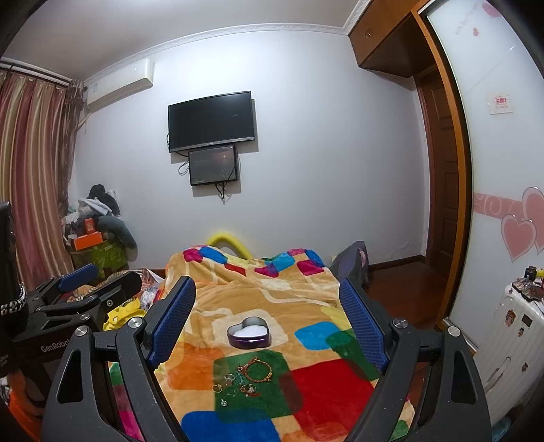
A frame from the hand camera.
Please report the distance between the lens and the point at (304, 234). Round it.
70 in.
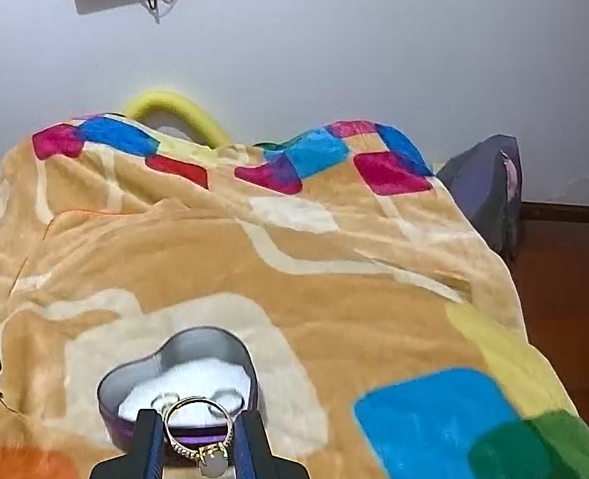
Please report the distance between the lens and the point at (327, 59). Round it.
56 in.
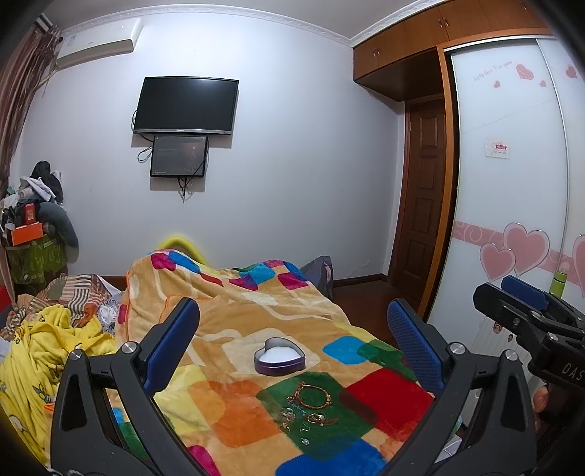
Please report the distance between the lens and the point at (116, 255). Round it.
52 in.
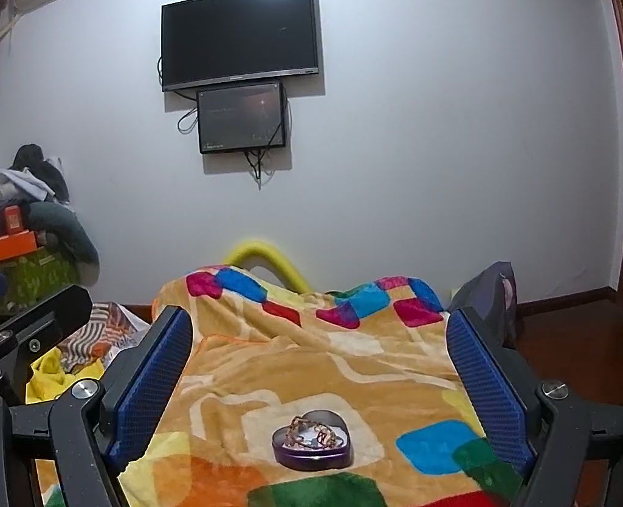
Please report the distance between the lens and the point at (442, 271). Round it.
70 in.
